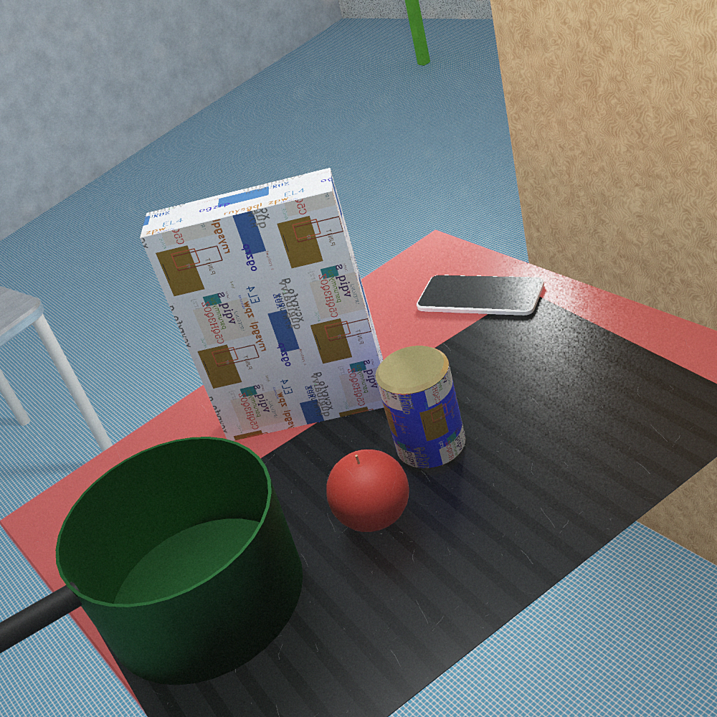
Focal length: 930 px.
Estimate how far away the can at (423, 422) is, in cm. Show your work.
Actual span ≈ 12.6 cm
Edges: (406, 347), (434, 467)
Span in pixels = √((434 − 406)² + (467 − 347)²) = 123 px
Depth = focal length × actual span ÷ span in pixels = 930 × 12.6 ÷ 123 = 95.3 cm
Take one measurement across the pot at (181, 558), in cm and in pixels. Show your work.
Actual span ≈ 22.5 cm
Edges: (58, 535), (302, 581)
Span in pixels = √((302 − 58)² + (581 − 535)²) = 248 px
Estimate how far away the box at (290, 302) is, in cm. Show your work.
Actual span ≈ 19.7 cm
Edges: (181, 333), (361, 283)
Span in pixels = √((361 − 181)² + (333 − 283)²) = 187 px
Depth = focal length × actual span ÷ span in pixels = 930 × 19.7 ÷ 187 = 98.0 cm
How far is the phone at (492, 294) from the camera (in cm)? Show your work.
Actual span ≈ 15.2 cm
Edges: (422, 293), (539, 296)
Span in pixels = √((539 − 422)² + (296 − 293)²) = 117 px
Depth = focal length × actual span ÷ span in pixels = 930 × 15.2 ÷ 117 = 120.8 cm
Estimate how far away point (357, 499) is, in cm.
86.9
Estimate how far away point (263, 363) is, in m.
1.010
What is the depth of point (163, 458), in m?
0.919
